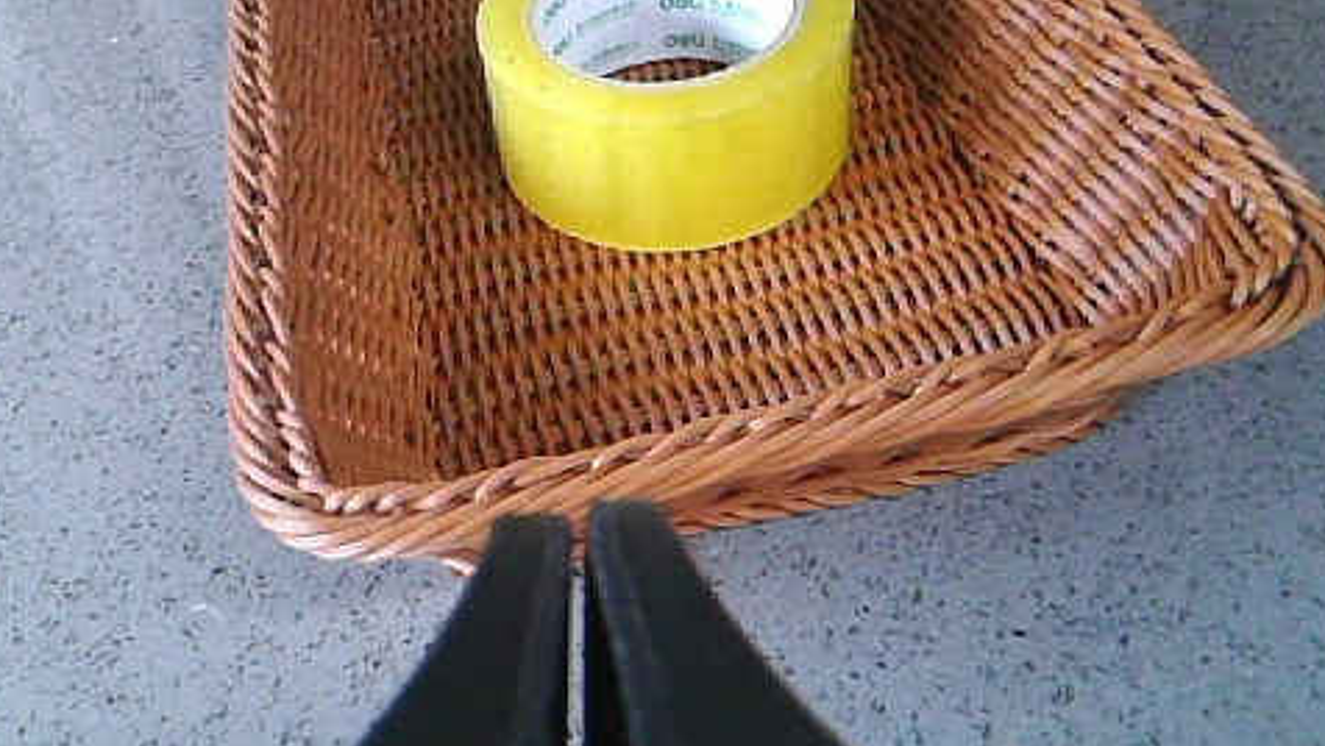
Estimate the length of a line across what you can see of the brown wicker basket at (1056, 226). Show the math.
Real size ~ 23.9 cm
Opposite edges: (232, 221), (1159, 30)
Apparent size = sqrt((1159 - 232)**2 + (221 - 30)**2) = 946 px
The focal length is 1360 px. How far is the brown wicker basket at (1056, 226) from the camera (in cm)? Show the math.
Depth = focal length * real size / apparent size = 1360 * 23.9 / 946 = 34.4 cm
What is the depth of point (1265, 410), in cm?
34.3
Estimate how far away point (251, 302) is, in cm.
31.8
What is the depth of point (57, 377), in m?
0.40
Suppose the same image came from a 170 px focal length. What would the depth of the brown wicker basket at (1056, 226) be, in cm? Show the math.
Depth = focal length * real size / apparent size = 170 * 23.9 / 946 = 4.3 cm
